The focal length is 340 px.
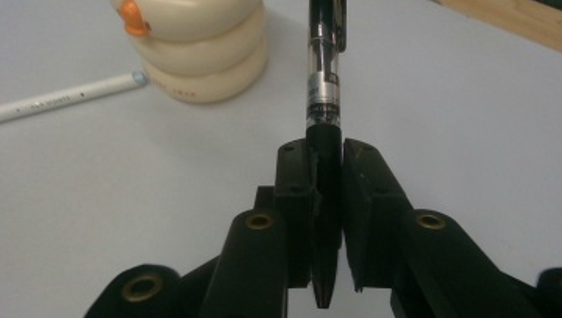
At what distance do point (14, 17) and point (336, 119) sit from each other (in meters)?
0.372

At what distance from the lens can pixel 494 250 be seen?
222mm

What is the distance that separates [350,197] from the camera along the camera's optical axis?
0.089m

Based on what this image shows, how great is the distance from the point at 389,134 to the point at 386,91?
44 millimetres

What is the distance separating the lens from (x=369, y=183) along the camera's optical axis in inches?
3.17

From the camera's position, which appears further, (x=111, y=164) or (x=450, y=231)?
(x=111, y=164)

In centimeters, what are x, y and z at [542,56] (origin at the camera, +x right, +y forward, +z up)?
(24.3, 30.3, 9.5)

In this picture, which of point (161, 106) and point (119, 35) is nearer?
point (161, 106)

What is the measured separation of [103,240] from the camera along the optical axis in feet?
0.746

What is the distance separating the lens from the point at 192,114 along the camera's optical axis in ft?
0.901

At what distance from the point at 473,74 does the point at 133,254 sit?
12.17 inches

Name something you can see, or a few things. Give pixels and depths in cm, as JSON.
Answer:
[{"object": "black pen", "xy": [323, 66], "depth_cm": 11.8}, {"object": "cup", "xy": [188, 22], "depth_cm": 20.5}]

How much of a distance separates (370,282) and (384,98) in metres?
0.227

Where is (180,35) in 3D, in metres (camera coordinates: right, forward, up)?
(-0.063, 0.211, 0.078)

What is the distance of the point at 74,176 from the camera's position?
249 mm

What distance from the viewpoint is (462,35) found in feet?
1.043

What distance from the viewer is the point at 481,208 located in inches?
9.28

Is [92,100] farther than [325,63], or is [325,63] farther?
[92,100]
